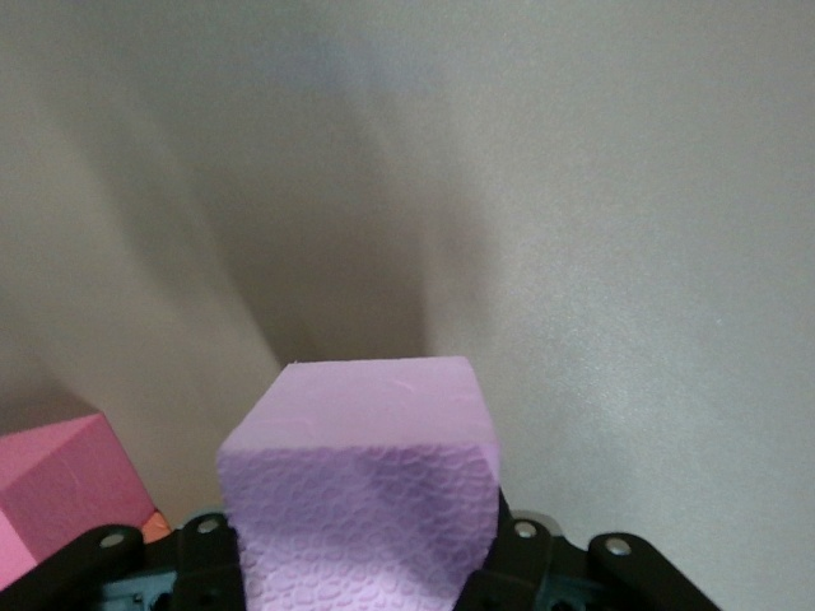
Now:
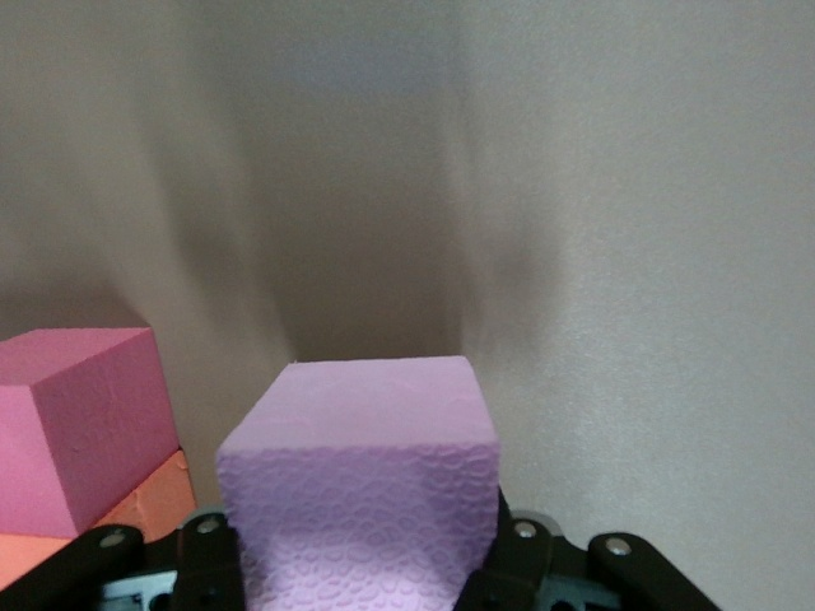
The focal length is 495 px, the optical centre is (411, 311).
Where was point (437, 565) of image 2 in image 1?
moved
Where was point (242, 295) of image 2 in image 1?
[172, 368]
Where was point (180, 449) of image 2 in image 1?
[157, 512]
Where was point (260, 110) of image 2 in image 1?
[142, 209]
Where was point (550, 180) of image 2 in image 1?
[401, 214]
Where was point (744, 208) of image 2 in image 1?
[566, 203]
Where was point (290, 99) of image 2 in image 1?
[166, 195]
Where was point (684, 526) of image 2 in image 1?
[599, 477]
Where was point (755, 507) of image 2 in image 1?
[651, 447]
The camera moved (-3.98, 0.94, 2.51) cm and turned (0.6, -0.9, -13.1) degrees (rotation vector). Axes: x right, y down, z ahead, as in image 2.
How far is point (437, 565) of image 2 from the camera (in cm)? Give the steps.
Same point in image 1: it moved, so can't triangulate
Depth by eye: about 10.7 cm
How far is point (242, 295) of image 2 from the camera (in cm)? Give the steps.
Same point in image 1: (172, 368)
Lens distortion: small
Without the rotation = (172, 368) rotated by (-0.6, 0.9, 13.1) degrees = (174, 318)
Shift in x = 174 - 242 = -68 px
Pixels from centre = 174 - 411 = -237 px
Depth = (focal length * move right - pixels from centre * move ahead) / shift = (495 * (-3.98) - (-237) * 2.51) / (-68) = (-1970.1 - (-594.87)) / (-68) = -1375.23 / (-68) = 20.2 cm
